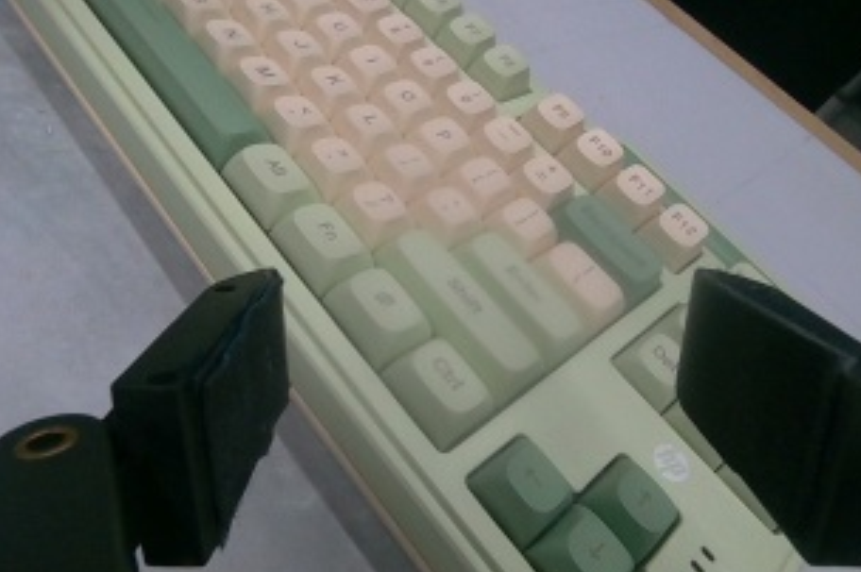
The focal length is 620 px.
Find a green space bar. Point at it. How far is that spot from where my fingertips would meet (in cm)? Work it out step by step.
Where the fingertips would meet: at (483, 327), depth ≈ 11.2 cm
Green space bar: at (208, 109), depth ≈ 16.5 cm
Ahead = object depth - fingertip depth = 16.5 - 11.2 = 5.3 cm
Right of the fingertips ≈ -7.0 cm
Down from the fingertips ≈ -5.6 cm
Distance = √(ahead² + right² + down²) = √(5.3² + (-7.0)² + (-5.6)²) = 10.4 cm
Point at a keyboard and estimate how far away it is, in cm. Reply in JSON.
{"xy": [346, 140], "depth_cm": 18.1}
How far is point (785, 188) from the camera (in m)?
0.326
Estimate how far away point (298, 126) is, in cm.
17.1
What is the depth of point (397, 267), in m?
0.157
